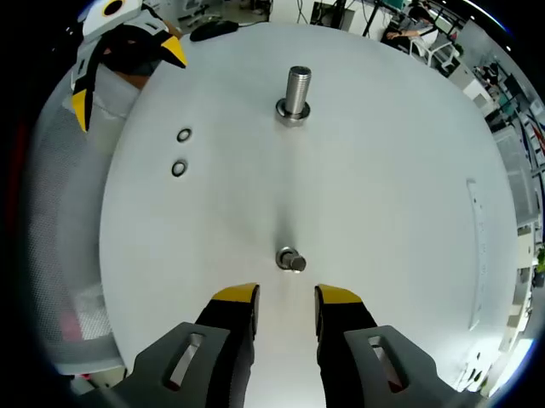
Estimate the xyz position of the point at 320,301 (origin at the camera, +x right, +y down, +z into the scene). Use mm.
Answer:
(21, 47, 81)

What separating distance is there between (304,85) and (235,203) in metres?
0.120

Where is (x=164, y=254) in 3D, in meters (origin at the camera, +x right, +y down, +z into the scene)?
(-0.106, 0.044, 0.140)

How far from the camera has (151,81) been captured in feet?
0.658

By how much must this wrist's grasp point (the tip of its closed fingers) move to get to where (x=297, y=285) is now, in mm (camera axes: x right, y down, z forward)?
(11, 3, 16)

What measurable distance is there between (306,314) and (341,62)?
36.6cm

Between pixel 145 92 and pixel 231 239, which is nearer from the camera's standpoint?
pixel 231 239

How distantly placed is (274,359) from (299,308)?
0.060m

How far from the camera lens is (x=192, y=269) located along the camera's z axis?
0.457 ft

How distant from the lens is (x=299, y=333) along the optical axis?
0.131m

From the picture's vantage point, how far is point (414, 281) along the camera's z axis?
145 mm

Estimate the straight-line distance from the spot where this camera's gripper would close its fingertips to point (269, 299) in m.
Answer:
0.023

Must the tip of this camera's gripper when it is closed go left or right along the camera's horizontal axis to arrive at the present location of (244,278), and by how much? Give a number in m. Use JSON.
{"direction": "left", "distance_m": 0.033}

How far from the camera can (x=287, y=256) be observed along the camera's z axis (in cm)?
13.7

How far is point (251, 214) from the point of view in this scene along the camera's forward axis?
0.154 m

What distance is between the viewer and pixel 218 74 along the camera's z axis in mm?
199

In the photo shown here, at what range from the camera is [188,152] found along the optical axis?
166mm

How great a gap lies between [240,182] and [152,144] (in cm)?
12.7

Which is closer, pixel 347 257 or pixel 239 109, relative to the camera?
pixel 347 257

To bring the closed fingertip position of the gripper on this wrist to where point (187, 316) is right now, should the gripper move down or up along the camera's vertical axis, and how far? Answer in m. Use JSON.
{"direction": "down", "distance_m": 0.038}

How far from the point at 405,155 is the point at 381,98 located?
105 mm

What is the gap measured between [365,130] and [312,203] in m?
0.119

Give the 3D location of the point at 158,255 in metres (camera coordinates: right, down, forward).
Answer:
(-0.114, 0.045, 0.140)

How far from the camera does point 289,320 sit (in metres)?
0.134

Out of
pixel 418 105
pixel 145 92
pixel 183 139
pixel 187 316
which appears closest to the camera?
pixel 187 316

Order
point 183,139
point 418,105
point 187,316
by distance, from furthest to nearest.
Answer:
point 418,105
point 183,139
point 187,316
